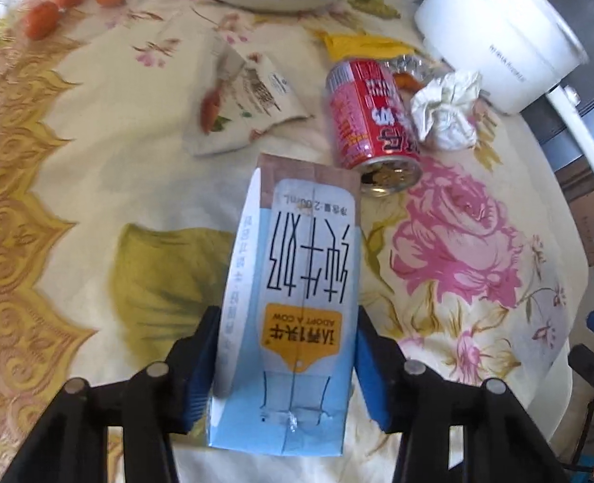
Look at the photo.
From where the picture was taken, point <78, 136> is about 0.136 m away.
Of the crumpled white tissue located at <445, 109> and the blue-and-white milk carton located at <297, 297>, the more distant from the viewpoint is the crumpled white tissue.
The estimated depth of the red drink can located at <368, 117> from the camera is 0.150 m.
